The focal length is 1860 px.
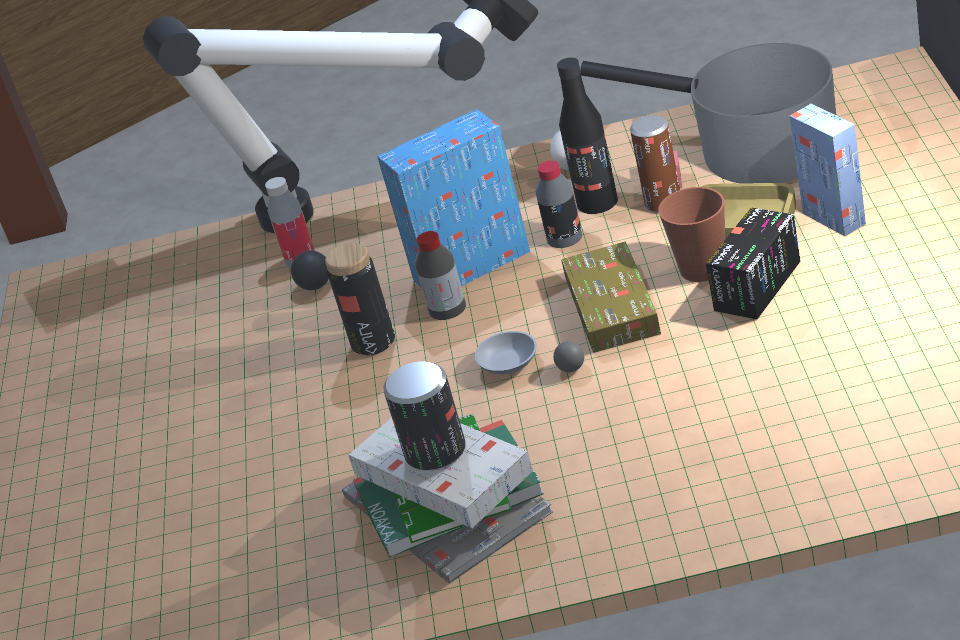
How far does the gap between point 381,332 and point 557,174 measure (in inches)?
12.96

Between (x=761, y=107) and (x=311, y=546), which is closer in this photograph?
(x=311, y=546)

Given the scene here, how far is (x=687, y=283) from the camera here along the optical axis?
97.52 inches

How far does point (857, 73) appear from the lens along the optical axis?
2.809 meters

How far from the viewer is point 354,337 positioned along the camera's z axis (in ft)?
8.145

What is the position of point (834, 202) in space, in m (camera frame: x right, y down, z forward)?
(0.469, -0.156, 2.464)

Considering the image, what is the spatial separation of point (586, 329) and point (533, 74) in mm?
2414

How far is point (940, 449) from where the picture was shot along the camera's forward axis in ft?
6.954

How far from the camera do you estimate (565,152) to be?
8.599ft

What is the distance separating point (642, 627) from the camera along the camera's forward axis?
313.0 cm

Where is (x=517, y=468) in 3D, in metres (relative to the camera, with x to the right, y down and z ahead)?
(0.043, 0.171, 2.147)

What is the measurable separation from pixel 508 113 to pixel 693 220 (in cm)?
215.1

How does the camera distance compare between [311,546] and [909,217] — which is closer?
[311,546]

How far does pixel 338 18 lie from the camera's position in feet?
17.100

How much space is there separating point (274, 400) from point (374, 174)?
208.8 centimetres

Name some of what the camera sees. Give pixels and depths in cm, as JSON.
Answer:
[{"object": "cup", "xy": [694, 228], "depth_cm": 240.8}, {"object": "bottle", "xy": [438, 278], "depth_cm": 248.9}]

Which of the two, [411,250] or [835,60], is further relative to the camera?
[835,60]

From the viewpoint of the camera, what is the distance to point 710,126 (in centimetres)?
261.2
